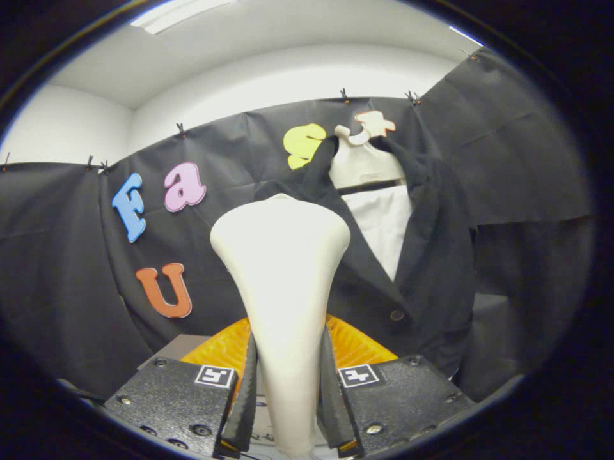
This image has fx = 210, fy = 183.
1. camera to the spot located at column 281, row 268 distance pls
I need it in inches. Return JSON.
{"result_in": 5}
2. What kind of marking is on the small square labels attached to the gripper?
Black-and-white square marker patterns
3. Who's farther from the camera here, the black buttoned jacket located at column 426, row 255 or point column 191, row 321? Return JSON.
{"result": "point column 191, row 321"}
4. Work out how far point column 382, row 292 is from the camera's viewpoint. I need it in inches. Return JSON.
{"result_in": 10}
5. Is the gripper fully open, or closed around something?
Closed around a white object
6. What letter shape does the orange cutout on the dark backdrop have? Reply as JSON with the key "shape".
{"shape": "U"}
